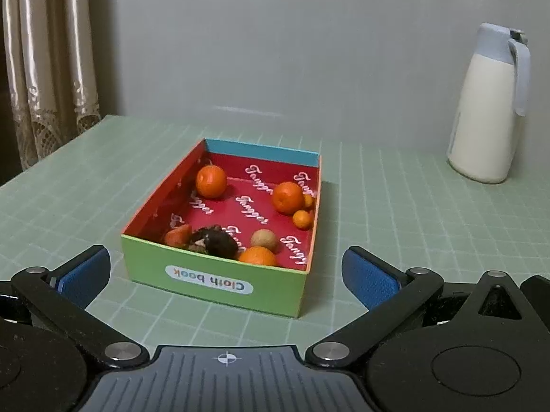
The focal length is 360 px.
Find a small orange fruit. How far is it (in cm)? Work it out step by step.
Position in the image: (257, 254)
Edges: (241, 253), (275, 257)
Size in pixels = √((275 - 241)² + (257 - 253)²) = 34 px
Actual size ≈ 3.3 cm
Depth = focal length · actual size / size in pixels = 360 · 3.3 / 34 = 34.9 cm
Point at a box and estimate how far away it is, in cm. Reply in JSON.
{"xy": [255, 168], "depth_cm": 51.3}
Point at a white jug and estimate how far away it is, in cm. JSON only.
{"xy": [497, 78], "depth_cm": 44.1}
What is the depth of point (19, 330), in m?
0.06
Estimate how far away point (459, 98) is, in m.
0.53
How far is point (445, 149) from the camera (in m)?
0.64
